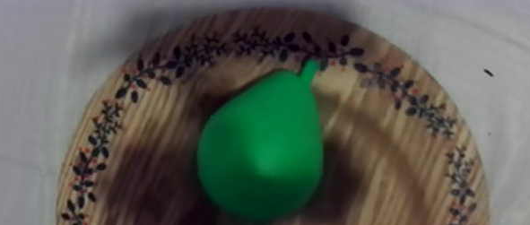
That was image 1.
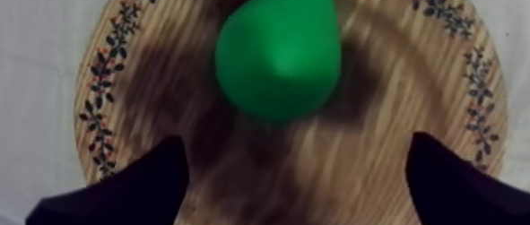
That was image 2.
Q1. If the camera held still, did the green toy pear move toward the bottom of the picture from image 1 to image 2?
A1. no

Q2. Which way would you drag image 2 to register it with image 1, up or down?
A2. down

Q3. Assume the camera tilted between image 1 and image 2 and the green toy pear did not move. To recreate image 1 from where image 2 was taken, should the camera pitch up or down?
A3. up

